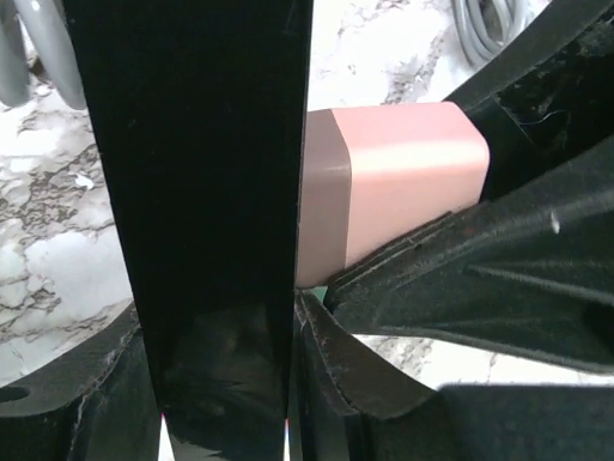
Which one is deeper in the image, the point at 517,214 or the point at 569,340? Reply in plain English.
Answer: Between the point at 517,214 and the point at 569,340, the one that lies farther from the camera is the point at 569,340.
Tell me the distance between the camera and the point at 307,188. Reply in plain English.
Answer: The distance between the lens and the point at 307,188 is 0.111 m.
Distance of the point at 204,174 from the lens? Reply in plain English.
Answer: The distance between the camera and the point at 204,174 comes out to 0.076 m.
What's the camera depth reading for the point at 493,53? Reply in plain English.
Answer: The point at 493,53 sits 0.396 m from the camera.
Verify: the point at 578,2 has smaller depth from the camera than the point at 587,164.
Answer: no
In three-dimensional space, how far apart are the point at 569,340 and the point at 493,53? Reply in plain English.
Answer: A string stretched from the point at 569,340 to the point at 493,53 would measure 0.308 m.
